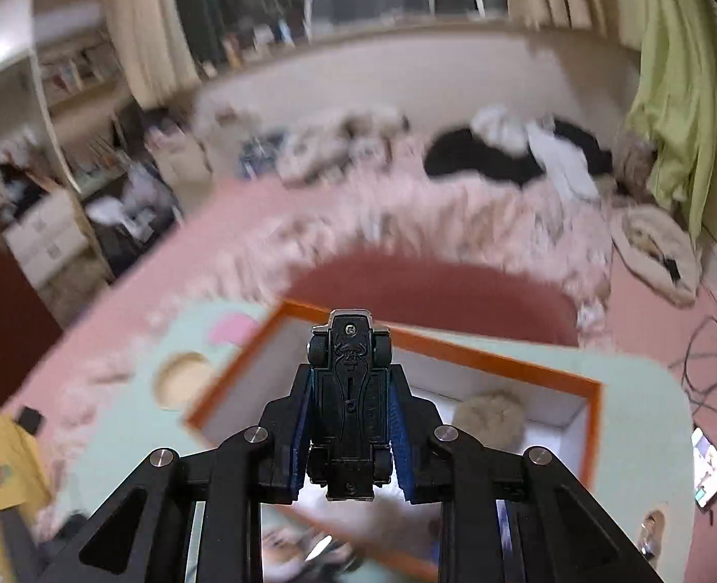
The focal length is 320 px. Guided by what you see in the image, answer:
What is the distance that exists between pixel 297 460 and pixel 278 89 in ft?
4.648

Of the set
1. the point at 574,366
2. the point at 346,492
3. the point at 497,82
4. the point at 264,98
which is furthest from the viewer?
the point at 264,98

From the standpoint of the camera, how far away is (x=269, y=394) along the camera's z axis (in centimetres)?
24.8

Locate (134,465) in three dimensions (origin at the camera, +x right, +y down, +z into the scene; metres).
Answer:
(-0.222, 0.174, 0.218)

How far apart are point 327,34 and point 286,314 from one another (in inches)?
50.96

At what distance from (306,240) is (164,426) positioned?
42.4 centimetres

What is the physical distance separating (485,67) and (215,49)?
1.129 metres

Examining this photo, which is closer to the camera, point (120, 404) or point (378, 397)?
point (378, 397)

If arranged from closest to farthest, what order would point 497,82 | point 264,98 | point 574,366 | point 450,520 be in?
point 450,520 → point 574,366 → point 497,82 → point 264,98

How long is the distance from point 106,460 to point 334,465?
0.320 meters

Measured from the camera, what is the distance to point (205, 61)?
1.013 m

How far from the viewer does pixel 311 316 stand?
27.0 centimetres

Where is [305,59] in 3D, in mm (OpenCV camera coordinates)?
(-212, -971, 1039)

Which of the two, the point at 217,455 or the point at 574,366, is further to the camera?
the point at 574,366

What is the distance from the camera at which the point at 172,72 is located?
1021mm

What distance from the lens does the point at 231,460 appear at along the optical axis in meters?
0.060

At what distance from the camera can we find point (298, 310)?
10.66 inches

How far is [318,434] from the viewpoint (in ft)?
0.308

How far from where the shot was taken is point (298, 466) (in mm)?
65

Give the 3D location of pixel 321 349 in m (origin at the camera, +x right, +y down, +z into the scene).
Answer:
(-0.013, 0.020, 0.109)

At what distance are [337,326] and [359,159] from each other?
3.487 feet

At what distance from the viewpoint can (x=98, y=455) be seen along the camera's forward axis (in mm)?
222

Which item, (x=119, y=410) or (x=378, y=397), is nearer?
(x=378, y=397)
